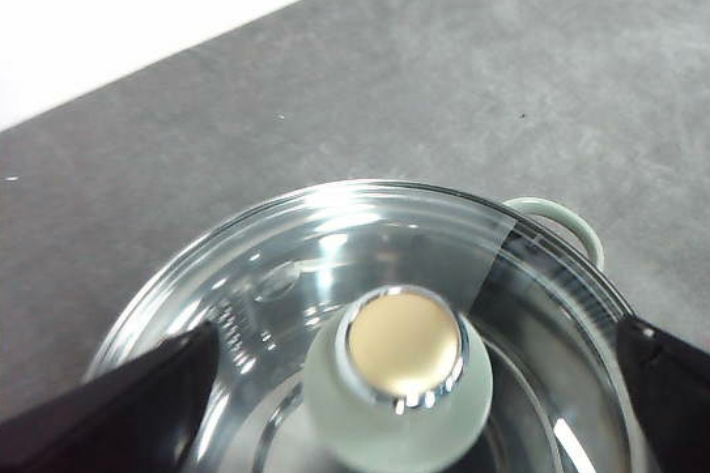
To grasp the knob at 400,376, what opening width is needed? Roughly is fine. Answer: Around 6 centimeters
